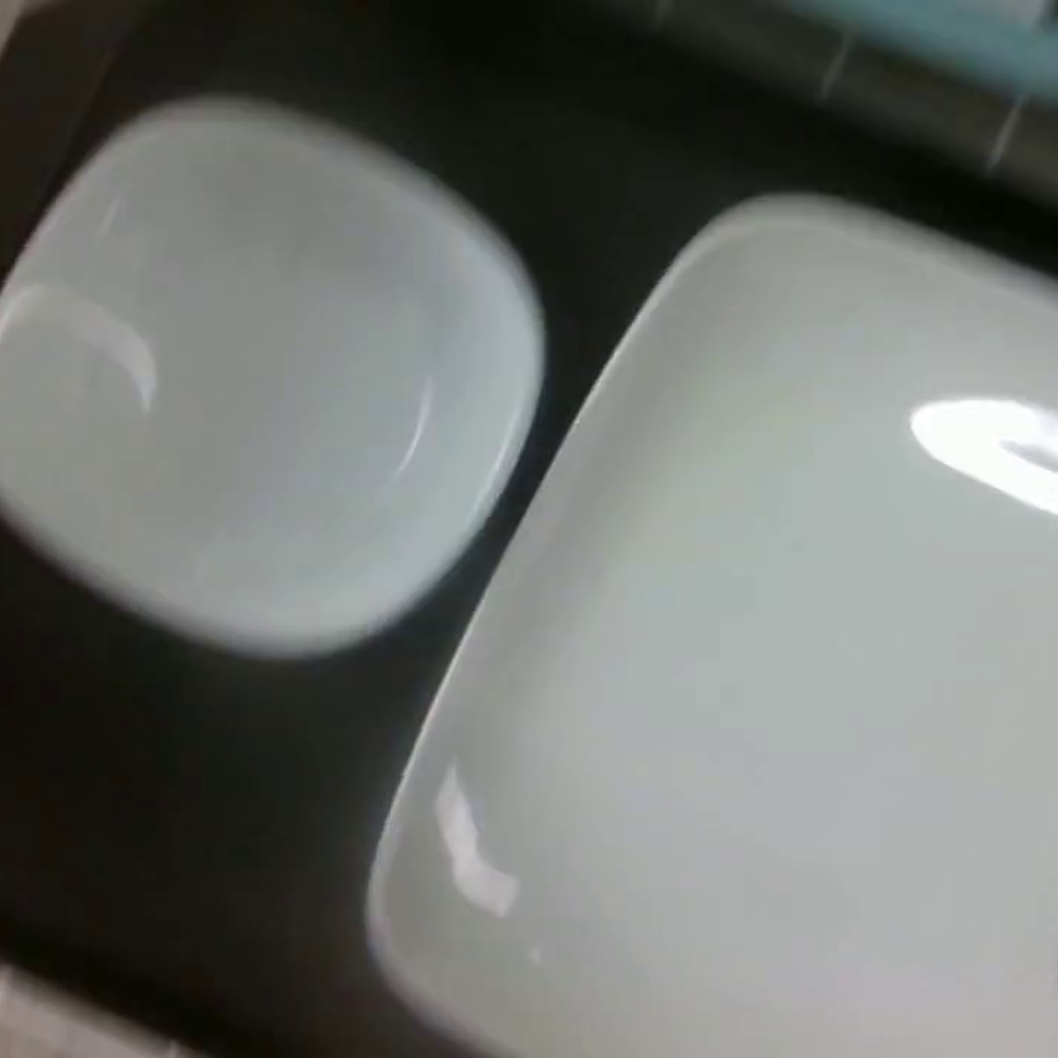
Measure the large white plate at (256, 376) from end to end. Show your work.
Actual size: about 12.6 cm
Edges: (19, 260), (495, 498)
Size in the image = sqrt((495 - 19)^2 + (498 - 260)^2) = 532 px
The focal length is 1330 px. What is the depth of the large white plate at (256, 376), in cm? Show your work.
Depth = focal length * actual size / size in the image = 1330 * 12.6 / 532 = 31.5 cm
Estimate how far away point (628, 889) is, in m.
0.335
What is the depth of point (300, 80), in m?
0.343
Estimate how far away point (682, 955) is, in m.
0.334
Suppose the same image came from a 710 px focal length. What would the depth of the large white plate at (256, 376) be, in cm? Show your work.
Depth = focal length * actual size / size in the image = 710 * 12.6 / 532 = 16.8 cm
